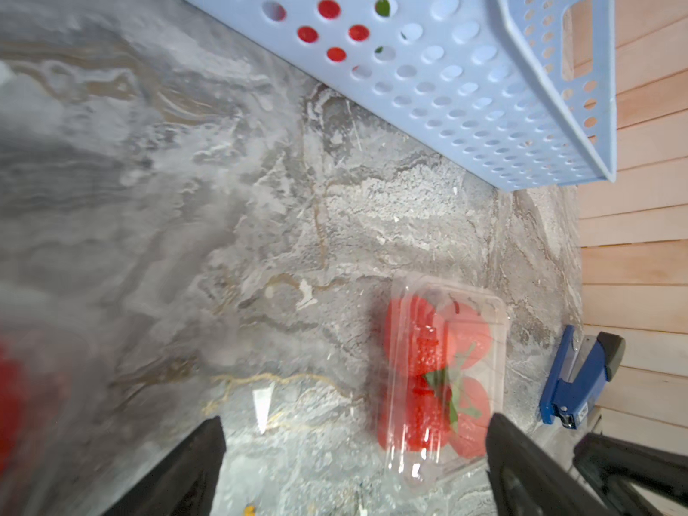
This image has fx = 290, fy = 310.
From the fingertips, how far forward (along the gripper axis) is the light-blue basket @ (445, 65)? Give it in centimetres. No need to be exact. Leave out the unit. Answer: 9
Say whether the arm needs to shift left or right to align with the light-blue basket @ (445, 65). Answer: right
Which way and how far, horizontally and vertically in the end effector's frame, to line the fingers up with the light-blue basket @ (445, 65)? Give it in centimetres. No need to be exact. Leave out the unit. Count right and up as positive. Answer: (4, 10)
